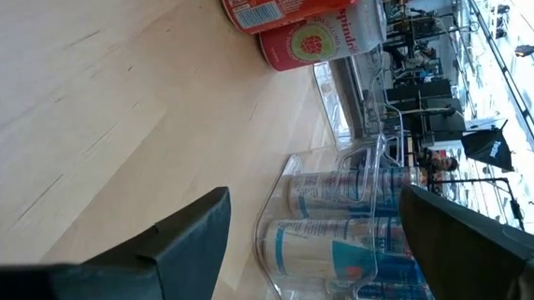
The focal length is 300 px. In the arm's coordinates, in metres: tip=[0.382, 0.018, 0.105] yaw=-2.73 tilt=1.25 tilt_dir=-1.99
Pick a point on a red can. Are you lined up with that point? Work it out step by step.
Red can: at (265, 6)
Going straight down, the gripper lands at: (102, 213)
Error right in the image: about 0.071 m
Error up in the image: about 0.177 m
Image right, in the arm's axes = (cos(yaw), sin(yaw)) = (cos(-2.73), sin(-2.73)) = (-0.916, -0.400)
Image up, in the arm's axes = (-sin(yaw), cos(yaw)) = (0.400, -0.916)
Move = error right * image right + error up * image up = 0.071 * (-0.916, -0.400) + 0.177 * (0.400, -0.916) = (0.006, -0.191) m
Target = tip + move = (0.382, 0.018) + (0.006, -0.191) = (0.388, -0.173) m
Distance to move = sqrt(0.006^2 + (-0.191)^2) = 0.191 m
Lined up (within 0.02 m)? 0.191 >= 0.02, so no
